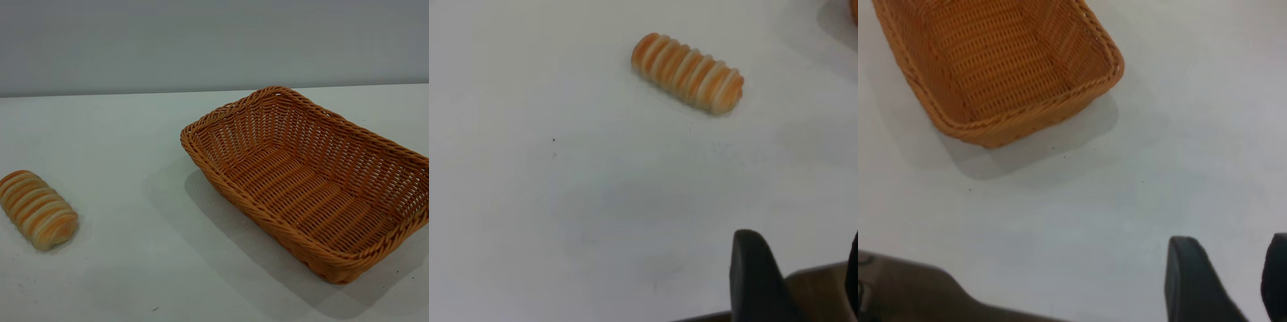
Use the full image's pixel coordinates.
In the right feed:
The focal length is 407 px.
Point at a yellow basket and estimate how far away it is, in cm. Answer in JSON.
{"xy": [999, 67], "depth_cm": 50.0}
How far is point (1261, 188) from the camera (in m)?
0.456
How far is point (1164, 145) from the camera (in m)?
0.474
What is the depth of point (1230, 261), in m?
0.419
